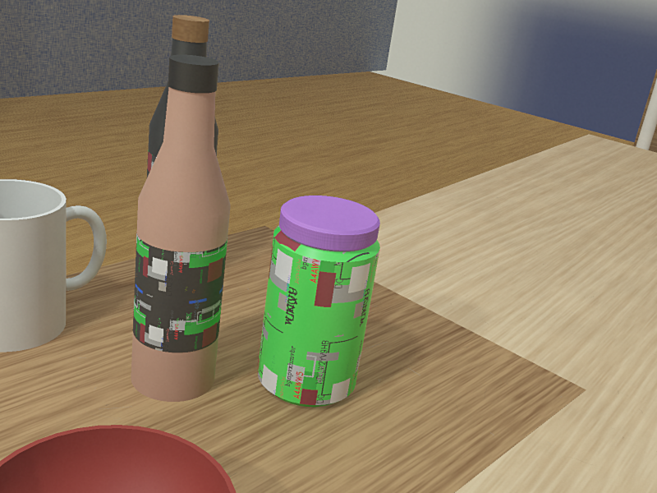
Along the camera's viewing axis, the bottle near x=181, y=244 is 0.5 m out.
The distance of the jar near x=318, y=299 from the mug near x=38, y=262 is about 0.2 m.
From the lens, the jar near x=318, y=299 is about 0.5 m away.
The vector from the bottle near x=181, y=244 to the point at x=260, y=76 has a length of 4.5 m.
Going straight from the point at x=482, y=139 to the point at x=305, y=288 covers 3.8 m.
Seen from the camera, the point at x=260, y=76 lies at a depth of 4.8 m.
